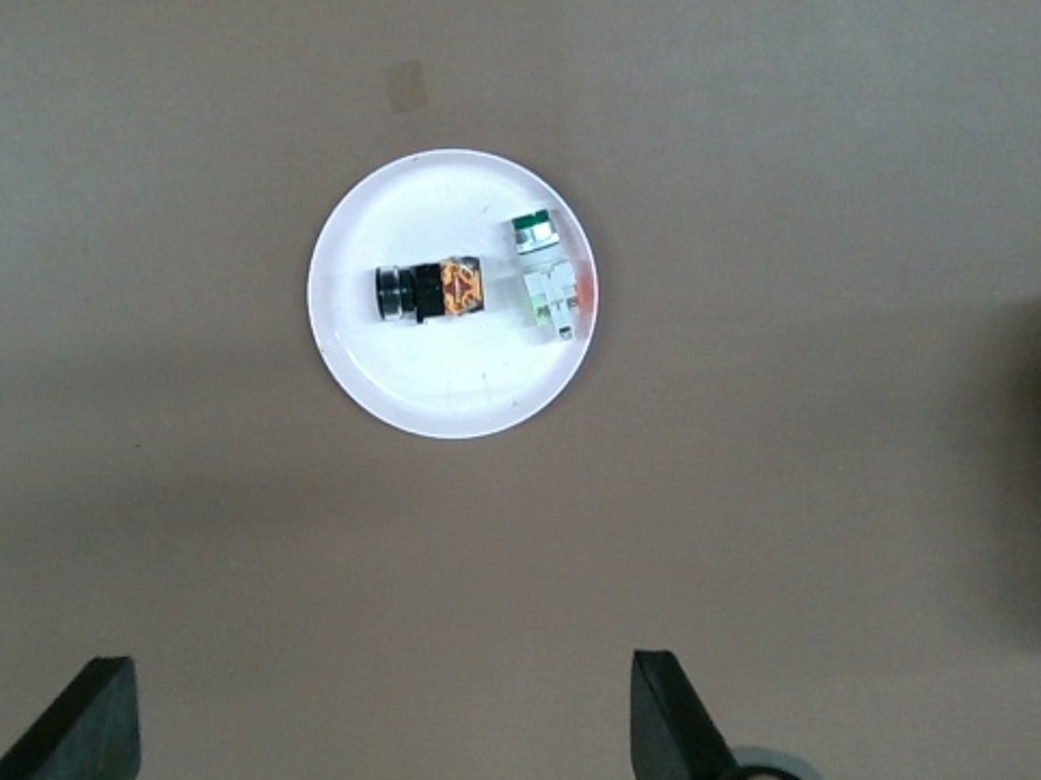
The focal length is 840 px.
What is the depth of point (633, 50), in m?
0.52
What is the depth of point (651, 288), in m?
0.55
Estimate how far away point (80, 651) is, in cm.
60.2
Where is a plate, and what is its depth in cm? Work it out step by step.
Position in the image: (463, 377)
Opposite edges: (307, 293), (595, 293)
Span in the image = 595 - 307 = 288 px
True span ~ 18.4 cm
Distance from the camera = focal length * true span / span in the image = 840 * 18.4 / 288 = 53.7 cm
